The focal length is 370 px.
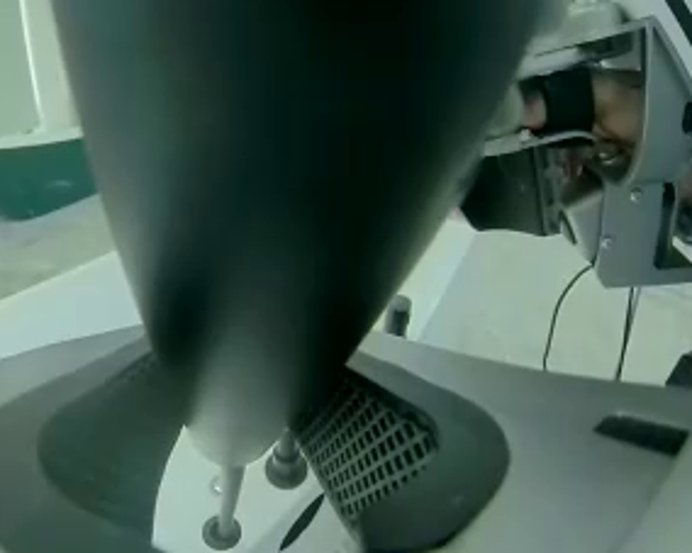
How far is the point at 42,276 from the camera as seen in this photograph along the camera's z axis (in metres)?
1.659

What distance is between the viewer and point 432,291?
0.858 meters

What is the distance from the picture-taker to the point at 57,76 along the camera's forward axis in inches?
89.84

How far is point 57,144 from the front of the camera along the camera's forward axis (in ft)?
6.575

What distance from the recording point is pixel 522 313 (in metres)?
1.638

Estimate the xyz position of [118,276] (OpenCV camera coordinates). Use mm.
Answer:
(-573, 34, 859)

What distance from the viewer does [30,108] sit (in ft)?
7.399

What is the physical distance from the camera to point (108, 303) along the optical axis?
84.3 cm

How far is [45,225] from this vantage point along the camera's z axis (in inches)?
82.53

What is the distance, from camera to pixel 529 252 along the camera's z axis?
2.026 metres

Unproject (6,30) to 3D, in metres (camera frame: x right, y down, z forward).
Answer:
(-2.811, -1.901, 1.728)
